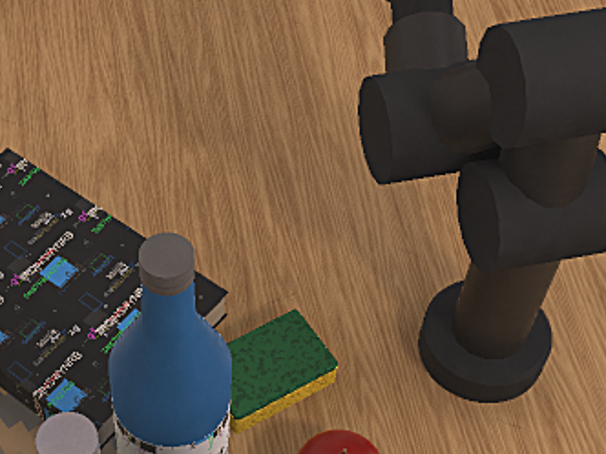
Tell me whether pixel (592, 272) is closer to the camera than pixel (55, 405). no
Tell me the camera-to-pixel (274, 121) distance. In camera coordinates, pixel (274, 121) has a depth of 109.8 cm.
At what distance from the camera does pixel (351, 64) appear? From the lens, pixel (351, 64) is about 114.8 cm away.
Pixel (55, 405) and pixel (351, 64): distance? The segment joining pixel (55, 405) and pixel (351, 64) has a length of 46.1 cm.
